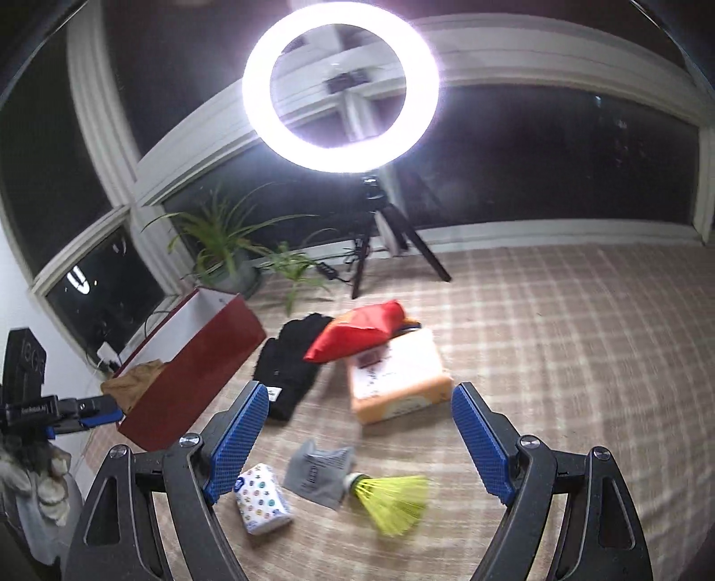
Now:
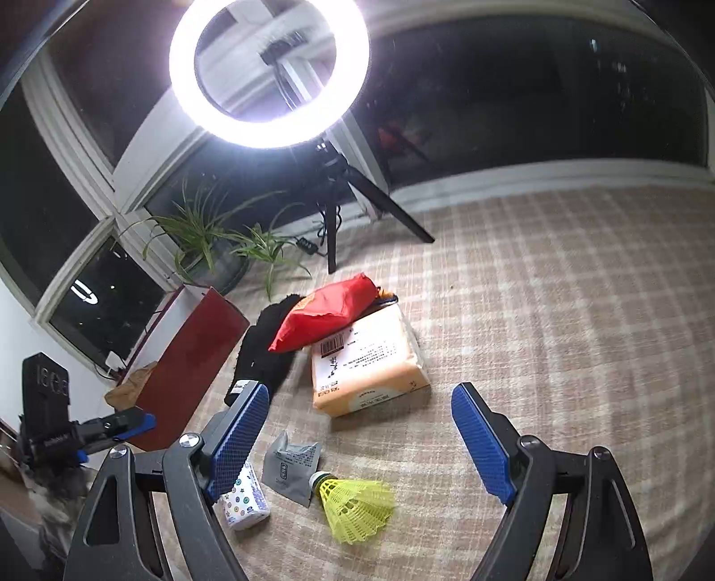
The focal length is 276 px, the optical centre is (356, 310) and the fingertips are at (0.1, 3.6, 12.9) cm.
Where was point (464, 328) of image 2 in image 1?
[481, 353]
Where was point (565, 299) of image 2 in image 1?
[563, 334]
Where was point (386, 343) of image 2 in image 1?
[421, 359]
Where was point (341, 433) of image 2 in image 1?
[372, 439]
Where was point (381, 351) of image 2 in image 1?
[416, 365]
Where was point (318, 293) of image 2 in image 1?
[358, 311]
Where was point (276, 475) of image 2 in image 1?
[302, 479]
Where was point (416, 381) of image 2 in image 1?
[446, 393]
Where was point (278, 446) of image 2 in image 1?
[306, 450]
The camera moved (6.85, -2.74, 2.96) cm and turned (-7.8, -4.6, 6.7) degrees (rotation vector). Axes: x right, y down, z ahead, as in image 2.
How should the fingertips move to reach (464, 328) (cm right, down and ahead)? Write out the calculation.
Same point in image 1: (481, 353)
Lens distortion: too large to triangulate
Estimated depth ~ 27.5 cm
Right of the camera ~ 11.4 cm
Down from the camera ~ 1.9 cm
Offset = (right, down, depth) - fingertips = (11.4, 1.9, 27.5) - (0.1, 3.6, 12.9) = (11.3, -1.7, 14.6) cm
Between the fingers? no
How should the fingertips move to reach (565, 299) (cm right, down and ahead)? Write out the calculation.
Same point in image 1: (563, 334)
Lens distortion: too large to triangulate
Estimated depth ~ 23.1 cm
Right of the camera ~ 22.3 cm
Down from the camera ~ -1.2 cm
Offset = (right, down, depth) - fingertips = (22.3, -1.2, 23.1) - (0.1, 3.6, 12.9) = (22.2, -4.8, 10.2) cm
Between the fingers? no
